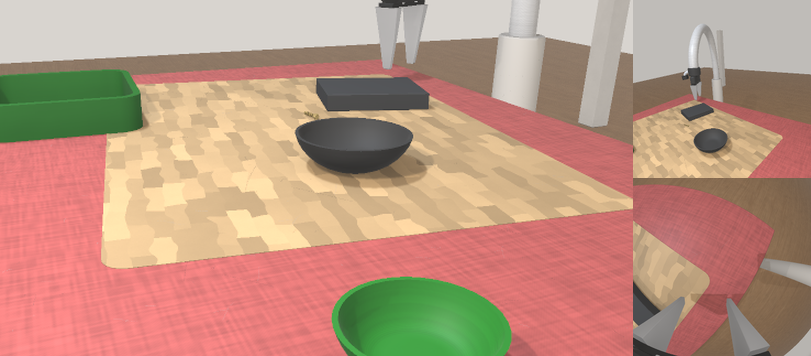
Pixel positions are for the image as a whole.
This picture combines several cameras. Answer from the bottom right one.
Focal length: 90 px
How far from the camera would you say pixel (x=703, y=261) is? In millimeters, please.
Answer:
Roughly 122 millimeters
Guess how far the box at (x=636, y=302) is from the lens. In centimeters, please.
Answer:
Roughly 9.9 centimeters
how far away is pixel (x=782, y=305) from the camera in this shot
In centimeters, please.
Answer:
Roughly 99.9 centimeters
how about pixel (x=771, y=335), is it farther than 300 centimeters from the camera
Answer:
No
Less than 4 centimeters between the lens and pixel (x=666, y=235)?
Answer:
No
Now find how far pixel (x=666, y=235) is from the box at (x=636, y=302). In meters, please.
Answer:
Roughly 0.141 meters
